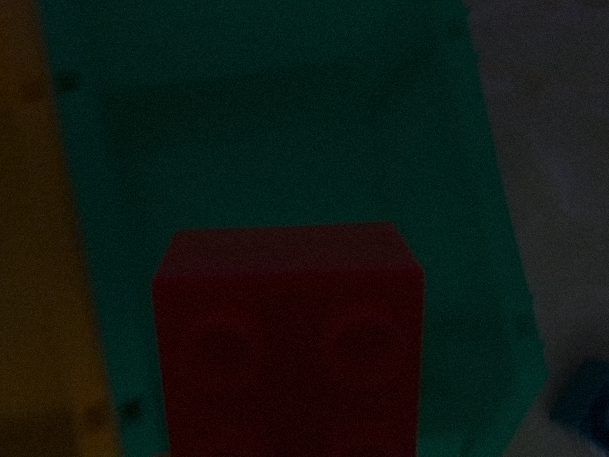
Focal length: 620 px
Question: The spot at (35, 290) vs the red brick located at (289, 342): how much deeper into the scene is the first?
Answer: About 160 mm.

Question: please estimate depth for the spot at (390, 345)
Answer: About 68 mm.

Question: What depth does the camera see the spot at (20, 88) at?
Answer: About 164 mm.

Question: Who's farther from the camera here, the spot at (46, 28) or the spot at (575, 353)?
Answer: The spot at (575, 353).

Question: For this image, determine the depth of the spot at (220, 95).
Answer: About 248 mm.

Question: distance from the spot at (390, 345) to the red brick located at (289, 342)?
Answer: About 11 mm.

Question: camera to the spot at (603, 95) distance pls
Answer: About 280 mm.

